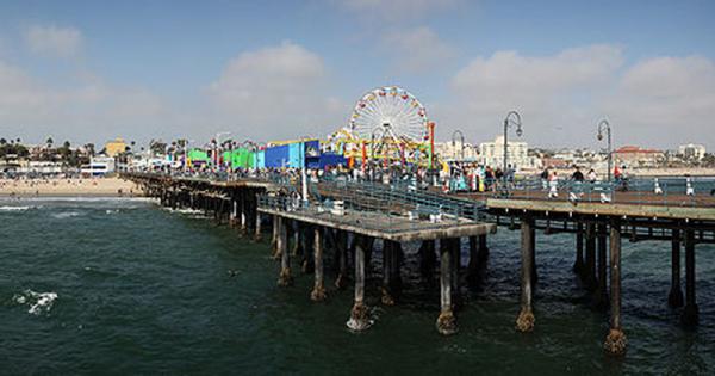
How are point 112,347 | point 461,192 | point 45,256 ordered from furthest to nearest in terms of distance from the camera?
point 45,256, point 461,192, point 112,347

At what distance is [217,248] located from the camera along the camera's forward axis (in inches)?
1471

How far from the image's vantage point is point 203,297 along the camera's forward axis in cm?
2497

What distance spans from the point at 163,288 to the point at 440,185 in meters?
16.9

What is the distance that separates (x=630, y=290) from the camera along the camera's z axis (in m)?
25.4

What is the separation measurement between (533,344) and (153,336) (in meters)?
12.9

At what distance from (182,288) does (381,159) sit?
3732 cm

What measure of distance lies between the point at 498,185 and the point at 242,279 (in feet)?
43.0

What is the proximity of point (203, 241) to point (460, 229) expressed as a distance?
26691 mm

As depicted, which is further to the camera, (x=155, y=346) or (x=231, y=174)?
(x=231, y=174)

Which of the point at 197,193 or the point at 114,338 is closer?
the point at 114,338

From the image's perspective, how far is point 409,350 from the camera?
1758 cm

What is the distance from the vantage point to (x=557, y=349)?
17.7m

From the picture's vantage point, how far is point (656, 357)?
17.0 meters

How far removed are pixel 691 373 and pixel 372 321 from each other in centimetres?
986

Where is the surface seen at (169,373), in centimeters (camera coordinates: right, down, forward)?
(-549, 541, 1664)

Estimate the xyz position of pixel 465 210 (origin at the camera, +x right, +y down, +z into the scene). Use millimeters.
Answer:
(4023, 845, 21203)

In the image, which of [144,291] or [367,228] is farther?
[144,291]

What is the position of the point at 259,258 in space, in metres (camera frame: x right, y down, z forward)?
(-5.79, 4.14, 33.50)

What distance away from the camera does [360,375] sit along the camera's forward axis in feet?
52.8

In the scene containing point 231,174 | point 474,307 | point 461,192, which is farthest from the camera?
point 231,174

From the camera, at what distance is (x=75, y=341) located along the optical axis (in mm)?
19250

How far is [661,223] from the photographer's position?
17.1 metres
